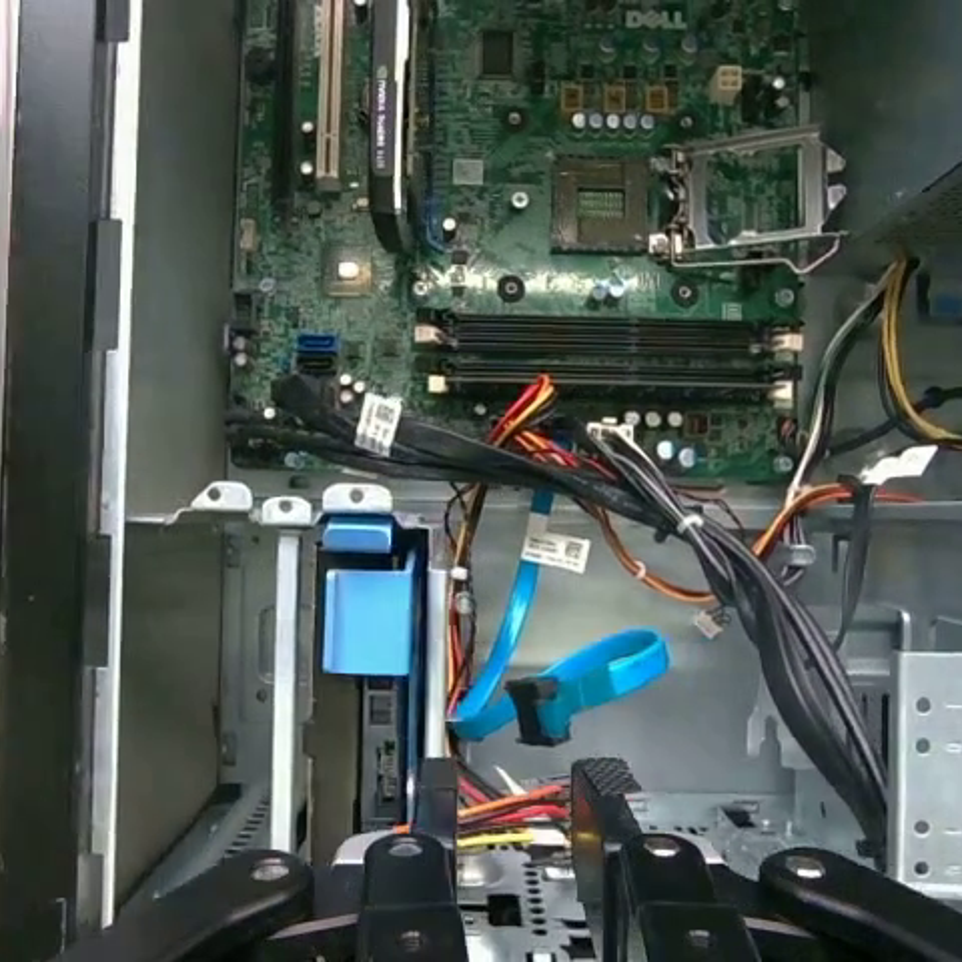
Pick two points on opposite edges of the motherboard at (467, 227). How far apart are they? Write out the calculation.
Physical size ≈ 24.0 cm
Opposite edges: (236, 217), (805, 244)
Size in the image = sqrt((805 - 236)^2 + (244 - 217)^2) = 570 px
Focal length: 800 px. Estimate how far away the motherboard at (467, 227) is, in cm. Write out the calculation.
Depth = focal length * physical size / size in the image = 800 * 24.0 / 570 = 33.7 cm
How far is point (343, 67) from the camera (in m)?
0.340
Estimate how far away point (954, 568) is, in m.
0.228
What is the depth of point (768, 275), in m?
0.341
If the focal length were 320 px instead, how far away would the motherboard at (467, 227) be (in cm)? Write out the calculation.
Depth = focal length * physical size / size in the image = 320 * 24.0 / 570 = 13.5 cm
